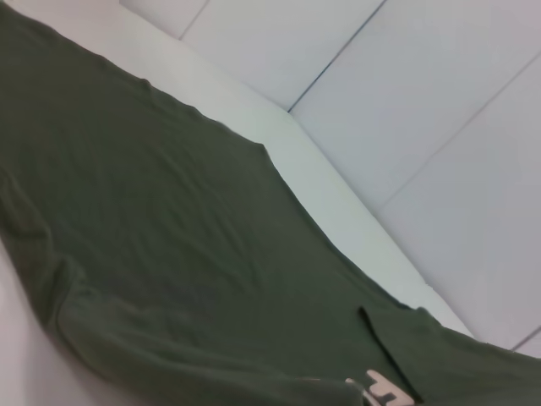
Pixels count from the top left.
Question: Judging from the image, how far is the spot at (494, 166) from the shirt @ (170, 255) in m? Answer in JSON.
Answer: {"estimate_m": 0.761}

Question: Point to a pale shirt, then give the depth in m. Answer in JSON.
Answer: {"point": null, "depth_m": null}

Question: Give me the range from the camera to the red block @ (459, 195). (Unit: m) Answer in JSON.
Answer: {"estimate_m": null}

